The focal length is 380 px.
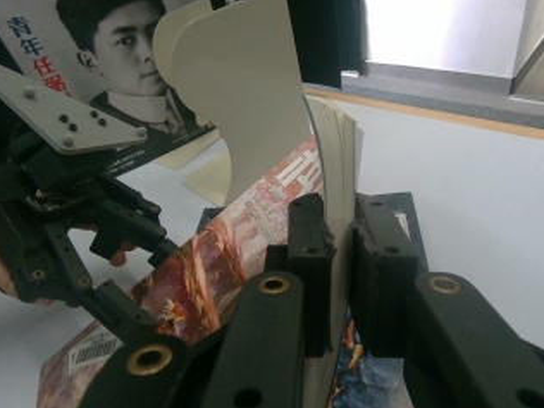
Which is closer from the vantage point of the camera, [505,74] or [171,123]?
[171,123]

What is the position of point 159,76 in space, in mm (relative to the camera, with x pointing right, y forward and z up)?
(-134, 459, 153)

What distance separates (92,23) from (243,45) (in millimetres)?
197

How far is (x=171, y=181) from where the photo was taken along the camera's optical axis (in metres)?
0.445

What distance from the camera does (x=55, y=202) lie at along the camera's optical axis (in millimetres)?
244

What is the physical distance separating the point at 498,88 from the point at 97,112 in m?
1.767

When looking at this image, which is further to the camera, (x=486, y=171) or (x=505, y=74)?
(x=505, y=74)

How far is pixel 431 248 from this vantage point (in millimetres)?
286

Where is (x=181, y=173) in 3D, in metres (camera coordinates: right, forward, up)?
(-0.106, 0.455, 0.037)

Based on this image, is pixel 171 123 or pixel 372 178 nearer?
pixel 372 178

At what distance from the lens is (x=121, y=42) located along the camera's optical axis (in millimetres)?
431

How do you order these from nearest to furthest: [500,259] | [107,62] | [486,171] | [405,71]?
[500,259] < [486,171] < [107,62] < [405,71]

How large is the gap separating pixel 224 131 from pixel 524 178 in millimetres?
276

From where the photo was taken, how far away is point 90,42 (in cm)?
42.2

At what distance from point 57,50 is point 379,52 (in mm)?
1762

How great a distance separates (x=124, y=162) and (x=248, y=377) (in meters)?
0.474

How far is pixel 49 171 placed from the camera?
0.229 metres

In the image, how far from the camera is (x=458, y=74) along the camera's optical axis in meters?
1.638

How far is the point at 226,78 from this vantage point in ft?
1.085

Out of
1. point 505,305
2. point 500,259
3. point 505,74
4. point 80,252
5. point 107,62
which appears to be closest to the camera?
point 505,305

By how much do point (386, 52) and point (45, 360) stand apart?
6.358 feet

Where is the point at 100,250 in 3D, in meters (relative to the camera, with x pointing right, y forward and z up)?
(-0.128, 0.291, -0.035)

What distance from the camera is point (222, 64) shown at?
323mm
